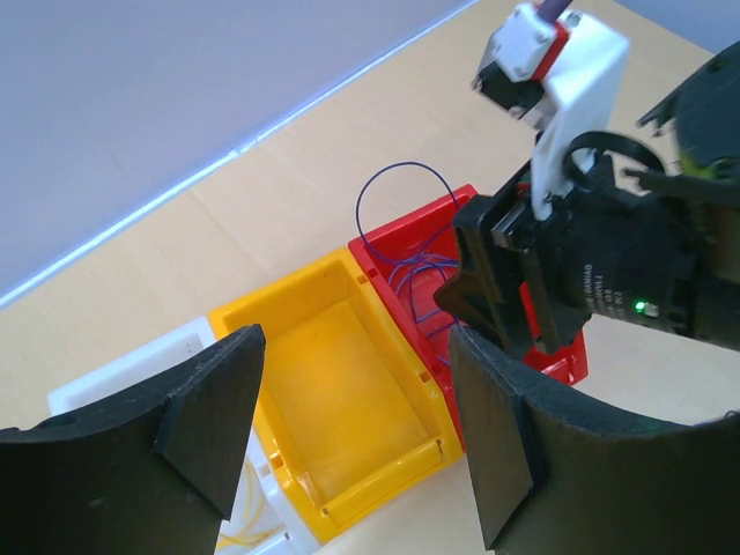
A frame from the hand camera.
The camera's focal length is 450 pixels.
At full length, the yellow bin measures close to 18.0 cm.
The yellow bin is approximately 12.1 cm in width.
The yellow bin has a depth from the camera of 37.6 cm.
